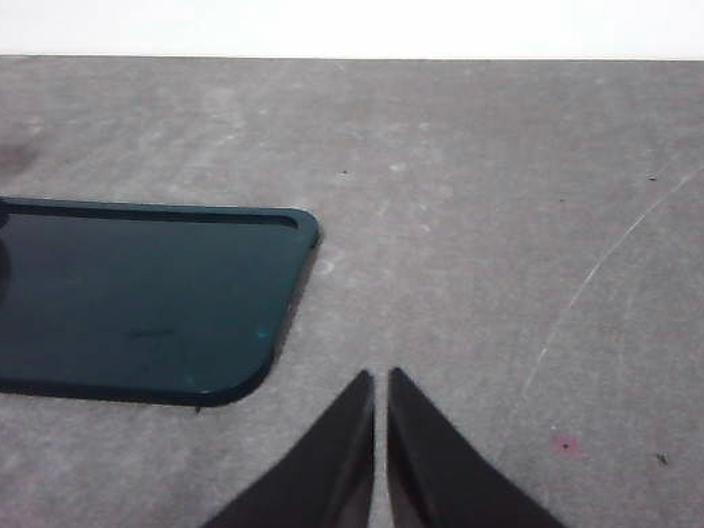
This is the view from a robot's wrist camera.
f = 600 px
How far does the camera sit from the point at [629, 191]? 414 mm
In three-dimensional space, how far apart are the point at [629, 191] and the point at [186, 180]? 320 mm
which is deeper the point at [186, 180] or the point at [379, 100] The point at [379, 100]
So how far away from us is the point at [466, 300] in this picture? 327 mm
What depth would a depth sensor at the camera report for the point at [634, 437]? 249 mm
